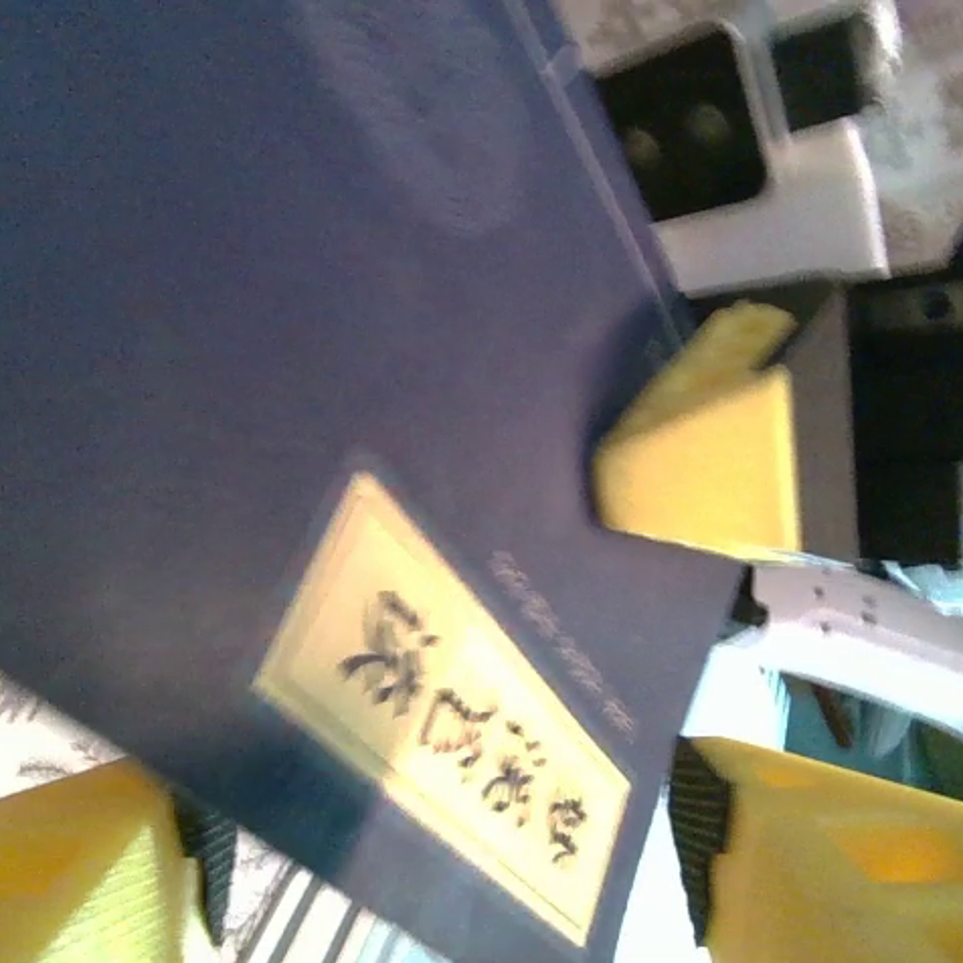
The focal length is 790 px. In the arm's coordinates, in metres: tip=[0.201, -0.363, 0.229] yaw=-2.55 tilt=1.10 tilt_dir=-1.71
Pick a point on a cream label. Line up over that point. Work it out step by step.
Cream label: pixel (454, 739)
Where the gripper would land: (387, 771)
Offset right in the image ~ 0.014 m
Offset up in the image ~ 0.003 m
Image right, in the arm's axes = (cos(yaw), sin(yaw)) = (cos(-2.55), sin(-2.55)) = (-0.830, -0.558)
Image up, in the arm's axes = (-sin(yaw), cos(yaw)) = (0.558, -0.830)
Move = offset right * image right + offset up * image up = 0.014 * (-0.830, -0.558) + 0.003 * (0.558, -0.830) = (-0.010, -0.010) m
New position = tip + move = (0.201, -0.363) + (-0.010, -0.010) = (0.191, -0.373) m
Length of the move = sqrt((-0.010)**2 + (-0.010)**2) = 0.014 m
Lined up to begin with (within 0.02 m)? 0.014 < 0.02, so yes
